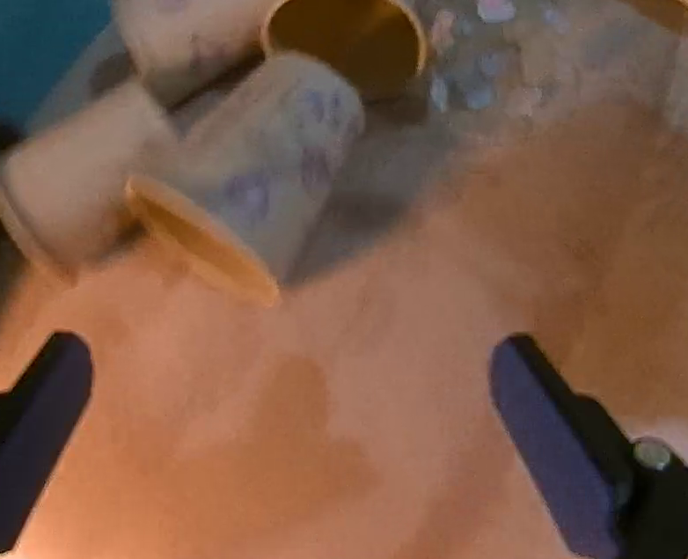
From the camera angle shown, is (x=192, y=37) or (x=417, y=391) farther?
(x=192, y=37)

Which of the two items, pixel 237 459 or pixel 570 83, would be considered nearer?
pixel 237 459

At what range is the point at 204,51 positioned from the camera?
23.4cm

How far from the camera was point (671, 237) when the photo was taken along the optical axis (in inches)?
7.64

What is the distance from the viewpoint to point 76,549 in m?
0.20

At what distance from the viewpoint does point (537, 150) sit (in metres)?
0.22

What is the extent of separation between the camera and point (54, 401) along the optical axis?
0.301 feet

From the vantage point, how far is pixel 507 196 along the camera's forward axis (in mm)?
217

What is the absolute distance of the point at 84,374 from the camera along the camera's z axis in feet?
0.35

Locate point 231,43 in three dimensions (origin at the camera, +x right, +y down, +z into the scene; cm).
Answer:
(-5.3, -11.3, 23.9)

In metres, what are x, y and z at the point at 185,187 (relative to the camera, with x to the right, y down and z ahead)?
(-0.052, -0.030, 0.170)

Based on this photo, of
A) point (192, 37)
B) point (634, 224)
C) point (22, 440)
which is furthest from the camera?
point (192, 37)

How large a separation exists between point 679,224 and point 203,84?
23.9 centimetres

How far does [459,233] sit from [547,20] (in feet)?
0.30

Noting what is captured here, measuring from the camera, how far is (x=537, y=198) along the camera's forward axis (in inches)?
8.41

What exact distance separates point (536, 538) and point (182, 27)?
0.26m

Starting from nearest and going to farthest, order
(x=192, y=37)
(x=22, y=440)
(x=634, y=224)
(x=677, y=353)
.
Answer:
(x=22, y=440) → (x=677, y=353) → (x=634, y=224) → (x=192, y=37)

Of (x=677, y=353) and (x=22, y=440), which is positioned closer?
(x=22, y=440)

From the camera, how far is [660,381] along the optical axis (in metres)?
0.18

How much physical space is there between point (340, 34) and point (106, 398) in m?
0.20

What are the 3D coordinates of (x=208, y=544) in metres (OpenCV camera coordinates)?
(-0.050, 0.106, 0.190)

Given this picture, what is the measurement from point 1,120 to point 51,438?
291mm

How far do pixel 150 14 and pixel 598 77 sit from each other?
215 mm
